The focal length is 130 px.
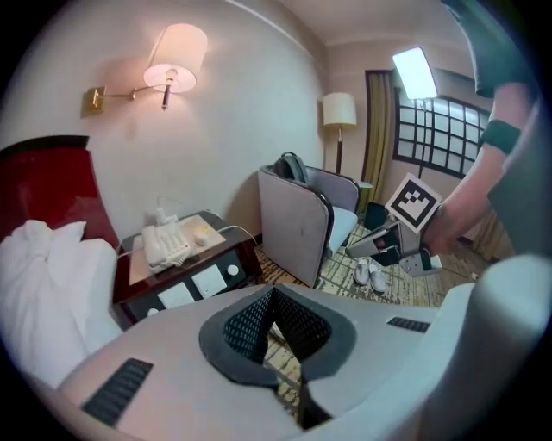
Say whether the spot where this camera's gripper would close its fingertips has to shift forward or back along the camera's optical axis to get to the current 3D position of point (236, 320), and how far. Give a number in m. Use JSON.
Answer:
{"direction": "back", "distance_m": 0.052}

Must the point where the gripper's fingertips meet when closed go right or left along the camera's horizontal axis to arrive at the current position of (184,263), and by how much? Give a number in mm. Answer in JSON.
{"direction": "left", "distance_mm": 286}

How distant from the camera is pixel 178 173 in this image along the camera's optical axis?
1.965 feet

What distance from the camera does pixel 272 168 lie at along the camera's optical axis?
3.124 feet

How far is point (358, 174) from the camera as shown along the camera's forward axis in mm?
1676

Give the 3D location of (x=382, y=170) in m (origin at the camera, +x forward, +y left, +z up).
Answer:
(1.463, -1.541, 0.649)

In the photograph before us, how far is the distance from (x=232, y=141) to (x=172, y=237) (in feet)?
2.260

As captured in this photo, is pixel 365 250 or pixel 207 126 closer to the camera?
pixel 365 250

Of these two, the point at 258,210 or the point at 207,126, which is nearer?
the point at 207,126

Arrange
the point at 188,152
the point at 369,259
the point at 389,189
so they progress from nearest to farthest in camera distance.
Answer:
the point at 188,152 < the point at 369,259 < the point at 389,189

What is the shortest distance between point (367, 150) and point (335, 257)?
1583 millimetres

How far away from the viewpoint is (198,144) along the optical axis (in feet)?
2.063

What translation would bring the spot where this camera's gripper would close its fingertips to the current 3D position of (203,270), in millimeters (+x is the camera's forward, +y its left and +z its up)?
(262, 227, -116)

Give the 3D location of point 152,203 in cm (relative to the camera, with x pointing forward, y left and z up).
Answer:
(53.7, 62.8, 7.0)

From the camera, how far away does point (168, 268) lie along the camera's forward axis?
12.85 inches

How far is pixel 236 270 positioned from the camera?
425mm

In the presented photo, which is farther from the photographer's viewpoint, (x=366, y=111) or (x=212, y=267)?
(x=366, y=111)

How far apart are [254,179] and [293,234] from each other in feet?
1.774

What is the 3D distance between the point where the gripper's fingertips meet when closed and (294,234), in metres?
0.659

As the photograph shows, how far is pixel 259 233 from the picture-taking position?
1.230m

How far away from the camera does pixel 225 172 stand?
80.9 centimetres

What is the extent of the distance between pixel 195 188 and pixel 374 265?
57.09 inches

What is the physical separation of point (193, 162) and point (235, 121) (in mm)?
393

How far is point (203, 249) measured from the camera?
42.1 cm

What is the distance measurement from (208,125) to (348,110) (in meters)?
1.534

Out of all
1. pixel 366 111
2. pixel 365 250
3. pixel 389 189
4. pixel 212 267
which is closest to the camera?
pixel 365 250

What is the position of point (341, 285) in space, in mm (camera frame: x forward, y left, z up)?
(802, -491, -488)
